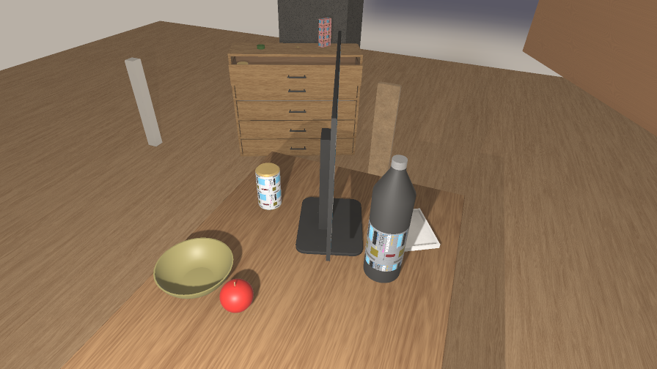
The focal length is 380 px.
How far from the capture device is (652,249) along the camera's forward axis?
7.334ft

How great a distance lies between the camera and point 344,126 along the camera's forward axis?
282.2cm

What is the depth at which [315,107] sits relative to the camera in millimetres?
2714

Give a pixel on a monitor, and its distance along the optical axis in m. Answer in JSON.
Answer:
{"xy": [342, 207], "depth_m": 1.073}

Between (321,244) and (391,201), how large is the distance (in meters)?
0.28

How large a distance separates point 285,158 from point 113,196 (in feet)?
5.72

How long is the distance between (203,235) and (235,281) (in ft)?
0.81

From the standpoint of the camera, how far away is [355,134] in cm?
288.2

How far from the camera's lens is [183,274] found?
2.851ft

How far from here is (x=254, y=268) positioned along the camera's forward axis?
0.90m

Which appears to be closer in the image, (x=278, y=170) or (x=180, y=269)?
(x=180, y=269)

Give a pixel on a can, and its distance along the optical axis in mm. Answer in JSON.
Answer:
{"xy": [268, 186], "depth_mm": 1016}

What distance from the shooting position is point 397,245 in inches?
31.67

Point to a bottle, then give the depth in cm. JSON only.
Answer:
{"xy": [389, 222], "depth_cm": 76.4}

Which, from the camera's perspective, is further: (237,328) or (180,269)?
(180,269)

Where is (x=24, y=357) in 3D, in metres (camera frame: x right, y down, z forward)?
(-1.283, 0.732, 1.597)

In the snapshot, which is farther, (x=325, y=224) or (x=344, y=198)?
(x=344, y=198)

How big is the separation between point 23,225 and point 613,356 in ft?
10.36

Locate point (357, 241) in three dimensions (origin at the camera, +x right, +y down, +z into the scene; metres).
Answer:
(0.074, 0.147, 0.964)

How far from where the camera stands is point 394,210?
744mm

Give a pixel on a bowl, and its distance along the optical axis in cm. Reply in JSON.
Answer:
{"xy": [193, 268], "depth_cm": 88.6}
